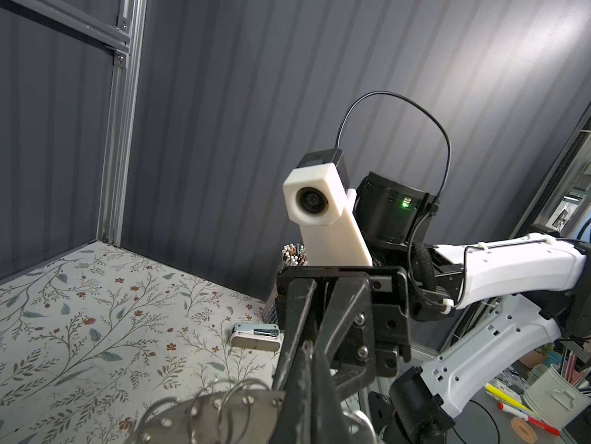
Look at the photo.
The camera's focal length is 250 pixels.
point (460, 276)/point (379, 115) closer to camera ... Point (460, 276).
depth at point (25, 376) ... 37.3cm.
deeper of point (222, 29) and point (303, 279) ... Point (222, 29).
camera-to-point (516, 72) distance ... 50.7cm.
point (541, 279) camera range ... 29.4cm.
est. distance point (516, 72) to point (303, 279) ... 66.2cm.
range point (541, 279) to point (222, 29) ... 70.8cm.
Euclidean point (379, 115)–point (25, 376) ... 74.3cm.
